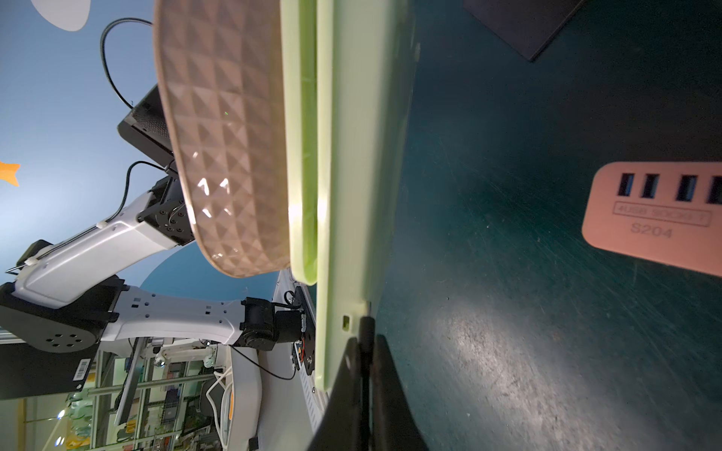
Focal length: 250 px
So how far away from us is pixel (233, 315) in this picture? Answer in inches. 19.8 in
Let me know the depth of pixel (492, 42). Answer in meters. 0.270 m
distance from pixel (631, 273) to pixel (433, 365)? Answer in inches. 7.4 in
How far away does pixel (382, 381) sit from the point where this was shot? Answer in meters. 0.075 m
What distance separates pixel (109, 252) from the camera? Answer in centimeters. 31.5 cm
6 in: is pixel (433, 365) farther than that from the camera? yes
